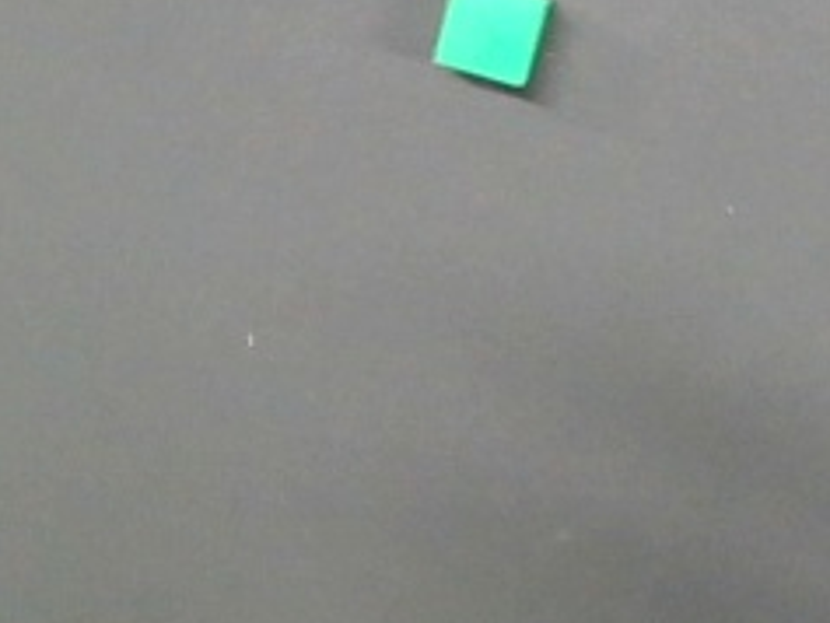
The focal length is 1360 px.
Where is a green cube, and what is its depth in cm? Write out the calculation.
Position in the image: (495, 22)
Edges: (446, 17), (540, 44)
Apparent size = sqrt((540 - 446)^2 + (44 - 17)^2) = 98 px
Real size: about 3.9 cm
Depth = focal length * real size / apparent size = 1360 * 3.9 / 98 = 54.1 cm
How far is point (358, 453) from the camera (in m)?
0.593
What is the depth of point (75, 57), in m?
0.564
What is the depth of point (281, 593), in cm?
60.8
